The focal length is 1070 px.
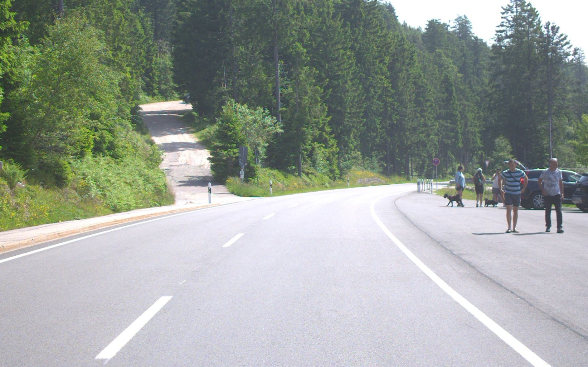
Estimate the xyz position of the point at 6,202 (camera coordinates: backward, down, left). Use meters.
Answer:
(-28.89, 0.52, 7.79)

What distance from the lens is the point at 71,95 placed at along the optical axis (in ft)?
125

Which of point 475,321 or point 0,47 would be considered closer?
point 475,321

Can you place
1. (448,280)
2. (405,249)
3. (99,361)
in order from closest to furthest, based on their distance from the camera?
(99,361)
(448,280)
(405,249)

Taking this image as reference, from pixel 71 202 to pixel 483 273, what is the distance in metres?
21.3

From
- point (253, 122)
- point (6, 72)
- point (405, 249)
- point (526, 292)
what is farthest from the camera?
point (253, 122)

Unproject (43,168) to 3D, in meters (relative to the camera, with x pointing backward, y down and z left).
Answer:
(-38.38, -0.52, 8.99)

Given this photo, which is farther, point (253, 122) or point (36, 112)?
point (253, 122)

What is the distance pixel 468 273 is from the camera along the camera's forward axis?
15.5m

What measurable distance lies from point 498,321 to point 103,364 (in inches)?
168

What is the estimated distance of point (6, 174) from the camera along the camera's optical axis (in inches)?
1272

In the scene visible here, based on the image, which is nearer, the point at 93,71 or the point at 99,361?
the point at 99,361

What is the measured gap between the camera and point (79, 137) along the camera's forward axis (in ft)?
131

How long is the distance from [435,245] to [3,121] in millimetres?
17075

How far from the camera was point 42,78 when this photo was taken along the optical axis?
40616mm

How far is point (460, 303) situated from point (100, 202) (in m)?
28.7

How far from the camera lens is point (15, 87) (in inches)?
1509

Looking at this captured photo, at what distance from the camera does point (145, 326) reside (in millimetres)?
10188

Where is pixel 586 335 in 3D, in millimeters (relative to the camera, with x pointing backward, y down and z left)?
(-9863, 1394, -2697)

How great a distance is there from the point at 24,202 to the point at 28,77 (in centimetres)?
833

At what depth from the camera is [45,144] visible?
39.7 m

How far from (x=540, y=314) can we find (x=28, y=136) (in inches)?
1171

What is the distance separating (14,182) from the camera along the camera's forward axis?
31743 millimetres
